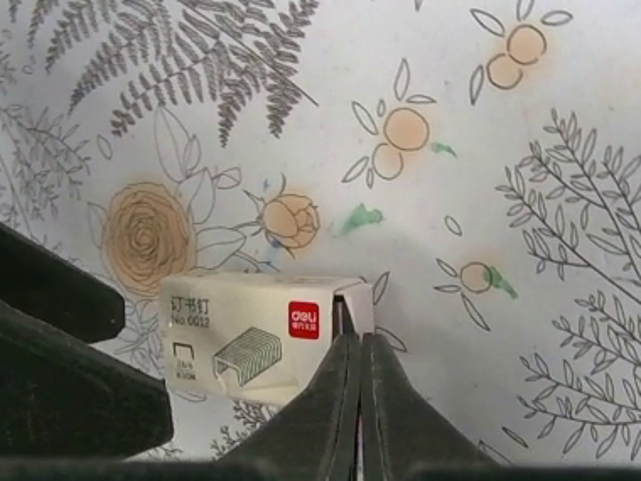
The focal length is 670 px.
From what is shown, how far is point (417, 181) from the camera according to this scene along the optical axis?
0.17 meters

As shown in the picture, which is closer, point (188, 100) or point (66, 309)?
point (66, 309)

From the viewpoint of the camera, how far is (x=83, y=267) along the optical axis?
0.24 m

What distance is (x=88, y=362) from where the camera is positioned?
12.6 cm

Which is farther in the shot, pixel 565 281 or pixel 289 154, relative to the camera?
pixel 289 154

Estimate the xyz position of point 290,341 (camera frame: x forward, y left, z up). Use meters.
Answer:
(0.155, 0.007, -0.024)

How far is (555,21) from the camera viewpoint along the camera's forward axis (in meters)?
0.15

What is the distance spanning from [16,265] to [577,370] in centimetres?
14.4

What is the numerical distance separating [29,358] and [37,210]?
143mm

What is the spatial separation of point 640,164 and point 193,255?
0.13m

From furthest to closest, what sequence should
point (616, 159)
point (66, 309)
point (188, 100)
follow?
point (188, 100) → point (66, 309) → point (616, 159)

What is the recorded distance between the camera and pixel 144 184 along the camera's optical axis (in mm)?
223

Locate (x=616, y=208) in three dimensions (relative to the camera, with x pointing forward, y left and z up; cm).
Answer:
(15.1, -6.9, 0.8)

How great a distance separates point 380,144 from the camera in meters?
0.18

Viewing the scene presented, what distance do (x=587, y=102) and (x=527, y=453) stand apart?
0.09 m

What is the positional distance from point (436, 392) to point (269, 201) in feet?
0.24

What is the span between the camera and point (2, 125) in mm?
256

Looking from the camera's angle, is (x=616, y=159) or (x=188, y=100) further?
(x=188, y=100)

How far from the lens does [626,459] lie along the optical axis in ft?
0.50

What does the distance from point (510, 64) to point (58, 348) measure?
11.9 cm

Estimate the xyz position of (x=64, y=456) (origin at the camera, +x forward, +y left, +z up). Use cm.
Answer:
(12.8, 4.9, -4.1)

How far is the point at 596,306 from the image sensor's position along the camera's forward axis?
154 millimetres

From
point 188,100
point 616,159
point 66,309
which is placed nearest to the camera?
point 616,159
